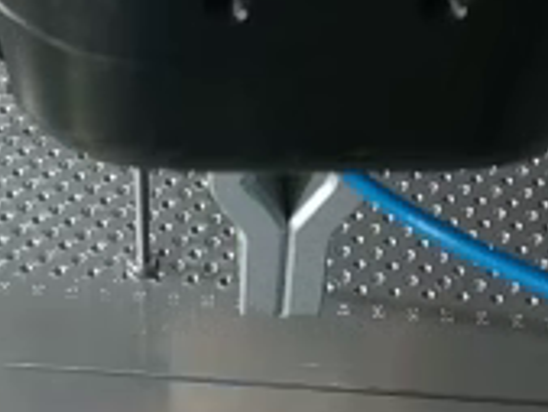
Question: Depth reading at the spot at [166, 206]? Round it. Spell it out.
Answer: Twenty-five inches

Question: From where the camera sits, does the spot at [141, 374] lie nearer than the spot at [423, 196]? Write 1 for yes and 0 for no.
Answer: 1

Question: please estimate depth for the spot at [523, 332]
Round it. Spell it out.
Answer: Twenty-three inches

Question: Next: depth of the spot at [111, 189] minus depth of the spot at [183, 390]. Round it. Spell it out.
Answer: Four inches

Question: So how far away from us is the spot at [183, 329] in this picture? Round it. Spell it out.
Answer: Twenty-two inches

